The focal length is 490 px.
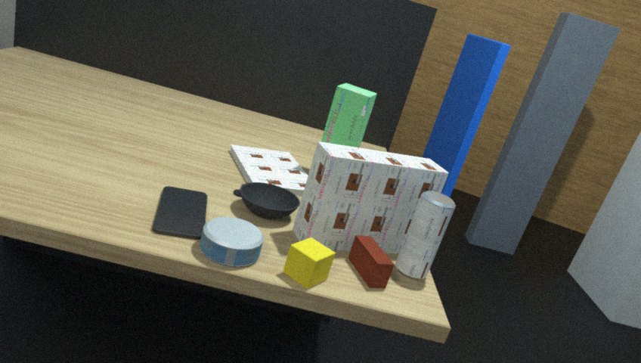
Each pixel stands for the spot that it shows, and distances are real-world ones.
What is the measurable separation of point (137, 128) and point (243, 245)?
1.719ft

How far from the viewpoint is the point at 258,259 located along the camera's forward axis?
2.313ft

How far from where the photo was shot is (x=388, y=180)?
767 millimetres

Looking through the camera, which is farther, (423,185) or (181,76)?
(181,76)

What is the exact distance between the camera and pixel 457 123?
1948 millimetres

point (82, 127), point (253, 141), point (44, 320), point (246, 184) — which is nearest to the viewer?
point (246, 184)

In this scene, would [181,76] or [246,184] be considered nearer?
[246,184]

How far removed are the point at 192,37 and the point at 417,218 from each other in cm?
91.2

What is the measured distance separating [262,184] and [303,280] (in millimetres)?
257

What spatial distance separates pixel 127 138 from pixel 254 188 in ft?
1.014

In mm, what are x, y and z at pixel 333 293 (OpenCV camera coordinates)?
(18, 153, 676)

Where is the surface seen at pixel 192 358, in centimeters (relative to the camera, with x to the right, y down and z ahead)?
(-35.6, 49.2, 137.3)

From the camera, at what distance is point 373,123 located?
144.1cm

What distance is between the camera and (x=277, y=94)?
55.73 inches

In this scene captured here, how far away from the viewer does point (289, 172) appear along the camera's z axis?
1.016m

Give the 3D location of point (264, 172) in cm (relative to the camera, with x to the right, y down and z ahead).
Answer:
(-11.0, -1.7, 97.6)

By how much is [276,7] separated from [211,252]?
87.7 centimetres

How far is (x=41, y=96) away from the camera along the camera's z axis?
1068 mm

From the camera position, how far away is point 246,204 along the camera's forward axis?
80.7 cm

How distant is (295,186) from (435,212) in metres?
0.314

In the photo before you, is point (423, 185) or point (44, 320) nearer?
point (423, 185)

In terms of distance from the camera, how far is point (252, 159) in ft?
3.370

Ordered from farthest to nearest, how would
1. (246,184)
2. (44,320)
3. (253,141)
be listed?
(44,320) → (253,141) → (246,184)
